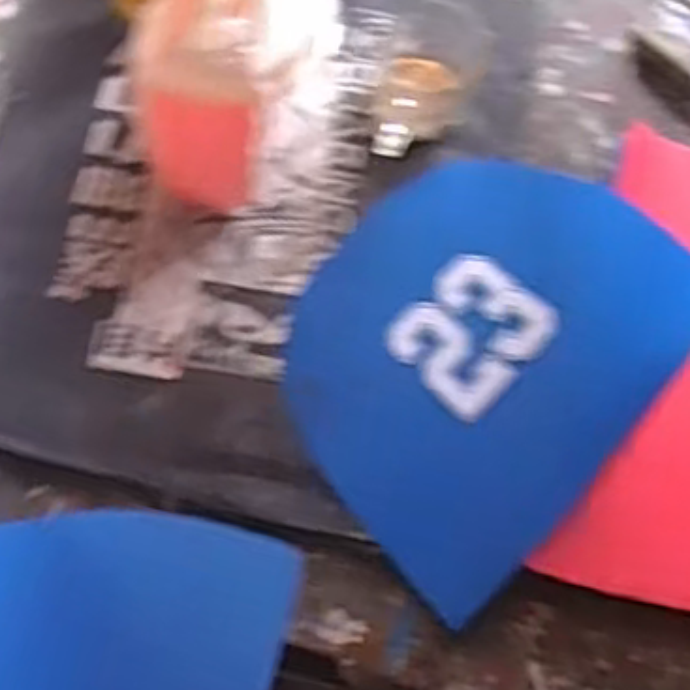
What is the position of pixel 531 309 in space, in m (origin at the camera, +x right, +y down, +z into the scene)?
(0.125, -0.025, 0.833)

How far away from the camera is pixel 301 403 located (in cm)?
79.7

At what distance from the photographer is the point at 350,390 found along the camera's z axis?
80.6 centimetres

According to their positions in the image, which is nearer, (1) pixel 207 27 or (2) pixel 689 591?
(1) pixel 207 27

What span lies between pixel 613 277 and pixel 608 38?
0.654 ft

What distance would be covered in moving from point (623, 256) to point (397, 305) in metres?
0.161

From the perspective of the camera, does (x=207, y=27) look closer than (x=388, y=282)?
Yes

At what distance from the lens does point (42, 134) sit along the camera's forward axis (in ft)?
2.669

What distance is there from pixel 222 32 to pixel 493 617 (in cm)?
40.0

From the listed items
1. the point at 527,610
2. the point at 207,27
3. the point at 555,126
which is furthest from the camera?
the point at 555,126

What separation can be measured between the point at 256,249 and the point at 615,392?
257 millimetres

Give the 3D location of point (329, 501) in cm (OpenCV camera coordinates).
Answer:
(-1.0, 9.9, 77.9)

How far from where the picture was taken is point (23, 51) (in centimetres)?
80.6

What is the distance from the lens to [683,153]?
0.871 m

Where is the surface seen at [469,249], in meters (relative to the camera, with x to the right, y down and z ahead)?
(0.085, -0.067, 0.842)

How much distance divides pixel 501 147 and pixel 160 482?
13.75 inches

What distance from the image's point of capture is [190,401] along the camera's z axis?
2.622 ft

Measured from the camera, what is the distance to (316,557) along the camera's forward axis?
803 mm

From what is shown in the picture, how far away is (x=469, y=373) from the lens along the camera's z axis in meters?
0.820

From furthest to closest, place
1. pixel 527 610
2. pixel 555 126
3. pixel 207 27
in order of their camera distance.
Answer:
pixel 555 126
pixel 527 610
pixel 207 27

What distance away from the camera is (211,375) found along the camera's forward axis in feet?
2.630

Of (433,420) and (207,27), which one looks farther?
(433,420)
